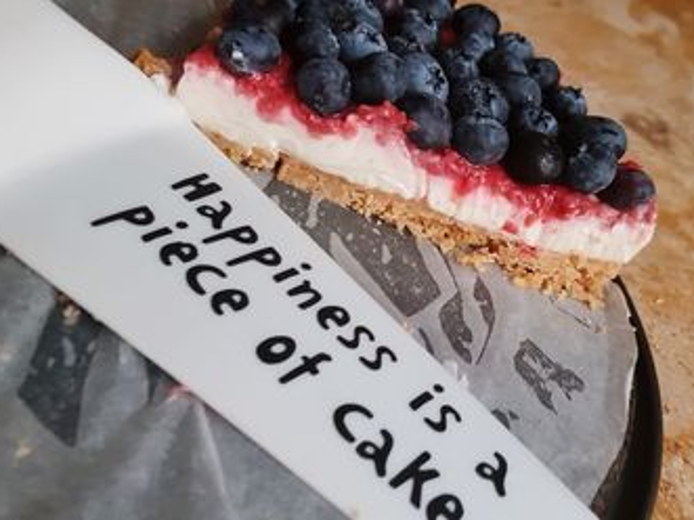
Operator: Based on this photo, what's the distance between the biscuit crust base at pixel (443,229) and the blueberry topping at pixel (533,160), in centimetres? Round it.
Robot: 3
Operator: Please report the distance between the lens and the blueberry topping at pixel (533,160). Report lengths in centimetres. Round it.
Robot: 32
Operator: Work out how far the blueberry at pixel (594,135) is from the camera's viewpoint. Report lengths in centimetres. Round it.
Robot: 33
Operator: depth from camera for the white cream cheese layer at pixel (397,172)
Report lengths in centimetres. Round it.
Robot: 33
